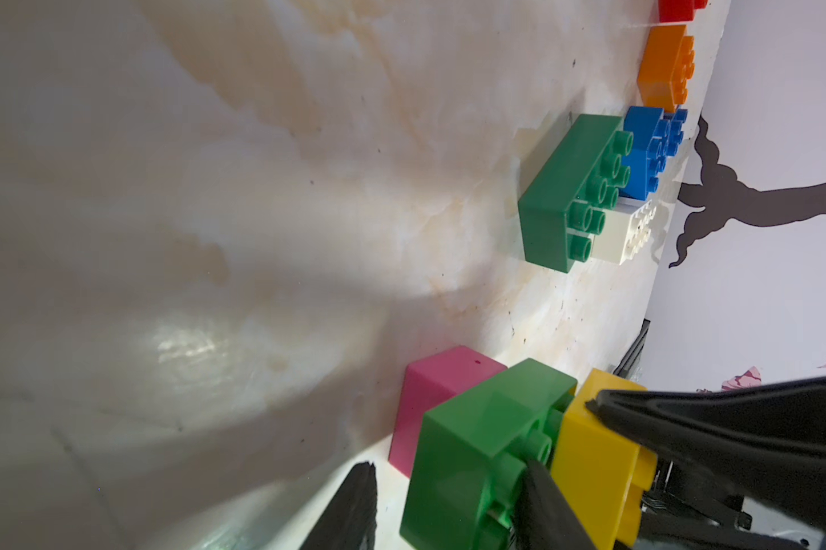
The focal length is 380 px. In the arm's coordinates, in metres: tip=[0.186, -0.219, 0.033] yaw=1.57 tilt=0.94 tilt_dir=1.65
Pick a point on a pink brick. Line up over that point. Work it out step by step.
Pink brick: at (436, 392)
Spot straight below the gripper: (441, 486)
Gap right in the picture ≈ 0.013 m
Gap up in the picture ≈ 0.013 m
Picture right, in the arm's axes = (cos(yaw), sin(yaw)) = (cos(1.57), sin(1.57)) = (0.001, 1.000)
Picture up, in the arm's axes = (-sin(yaw), cos(yaw)) = (-1.000, 0.001)
Move = gap right · picture right + gap up · picture up = 0.013 · (0.001, 1.000) + 0.013 · (-1.000, 0.001) = (-0.013, 0.013) m
Goal = tip + move = (0.186, -0.219) + (-0.013, 0.013) = (0.173, -0.206) m
Length of the move = √((-0.013)² + 0.013²) = 0.018 m
Lined up before moving (within 0.02 m)? 0.018 < 0.02, so yes
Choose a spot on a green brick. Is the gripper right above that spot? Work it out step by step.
Green brick: at (458, 473)
Spot straight below the gripper: (441, 486)
Gap right in the picture ≈ -0.004 m
Gap up in the picture ≈ 0.013 m
Picture right, in the arm's axes = (cos(yaw), sin(yaw)) = (cos(1.57), sin(1.57)) = (0.001, 1.000)
Picture up, in the arm's axes = (-sin(yaw), cos(yaw)) = (-1.000, 0.001)
Move = gap right · picture right + gap up · picture up = -0.004 · (0.001, 1.000) + 0.013 · (-1.000, 0.001) = (-0.013, -0.004) m
Goal = tip + move = (0.186, -0.219) + (-0.013, -0.004) = (0.173, -0.223) m
Length of the move = √((-0.013)² + (-0.004)²) = 0.014 m
Lined up (within 0.02 m)? 0.014 < 0.02, so yes
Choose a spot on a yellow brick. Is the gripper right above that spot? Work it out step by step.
Yellow brick: at (594, 473)
Spot straight below the gripper: (441, 486)
Gap right in the picture ≈ 0.026 m
Gap up in the picture ≈ 0.000 m
Picture right, in the arm's axes = (cos(yaw), sin(yaw)) = (cos(1.57), sin(1.57)) = (0.001, 1.000)
Picture up, in the arm's axes = (-sin(yaw), cos(yaw)) = (-1.000, 0.001)
Move = gap right · picture right + gap up · picture up = 0.026 · (0.001, 1.000) + 0.000 · (-1.000, 0.001) = (0.000, 0.026) m
Goal = tip + move = (0.186, -0.219) + (0.000, 0.026) = (0.186, -0.193) m
Length of the move = √(0.000² + 0.026²) = 0.026 m
Lined up (within 0.02 m)? 0.026 ≥ 0.02, so no
